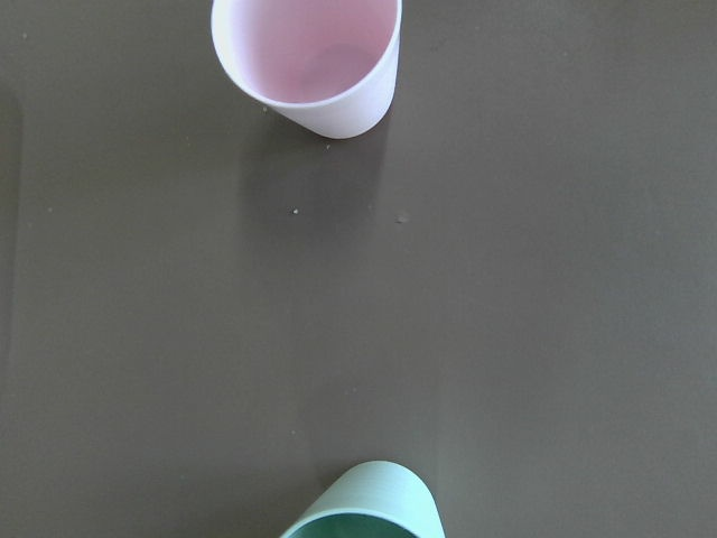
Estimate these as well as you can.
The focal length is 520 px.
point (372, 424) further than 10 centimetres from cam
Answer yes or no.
yes
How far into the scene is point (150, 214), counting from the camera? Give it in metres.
Approximately 0.30 metres.
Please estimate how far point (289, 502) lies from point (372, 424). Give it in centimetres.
roughly 6 centimetres
